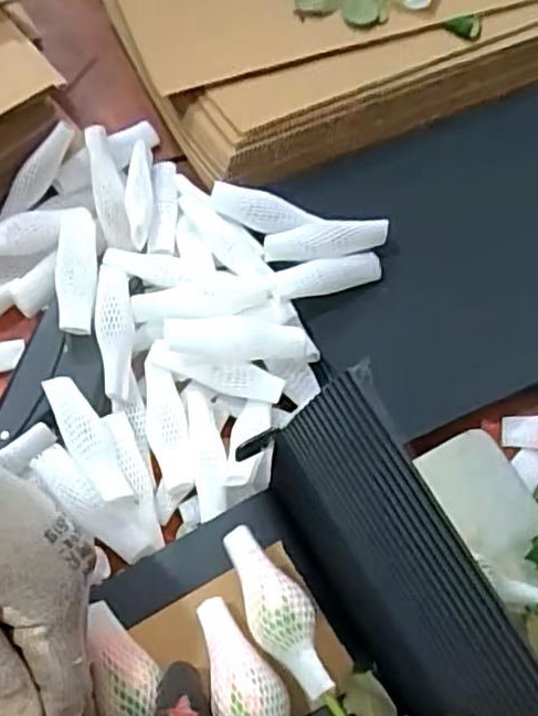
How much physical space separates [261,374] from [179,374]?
0.174 ft

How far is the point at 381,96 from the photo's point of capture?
1.832 feet

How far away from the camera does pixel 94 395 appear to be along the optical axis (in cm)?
44.9

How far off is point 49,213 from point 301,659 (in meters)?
0.361

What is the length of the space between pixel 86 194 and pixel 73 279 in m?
0.088

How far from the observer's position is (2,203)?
0.527 m

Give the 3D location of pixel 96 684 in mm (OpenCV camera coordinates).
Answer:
(-76, 144, 287)

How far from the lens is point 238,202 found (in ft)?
1.714

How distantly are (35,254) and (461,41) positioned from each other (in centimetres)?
35.5

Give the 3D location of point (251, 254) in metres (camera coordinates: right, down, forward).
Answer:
(-0.013, -0.066, 0.514)

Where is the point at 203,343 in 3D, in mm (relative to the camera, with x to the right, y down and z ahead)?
(-41, -5, 448)

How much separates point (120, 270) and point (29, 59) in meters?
0.158

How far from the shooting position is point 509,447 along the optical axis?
0.503 meters

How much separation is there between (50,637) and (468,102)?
50.6cm

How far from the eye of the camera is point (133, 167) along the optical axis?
1.787ft

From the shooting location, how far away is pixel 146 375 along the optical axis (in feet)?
1.549

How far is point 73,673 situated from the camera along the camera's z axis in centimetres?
25.4

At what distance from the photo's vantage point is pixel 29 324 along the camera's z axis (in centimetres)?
50.0
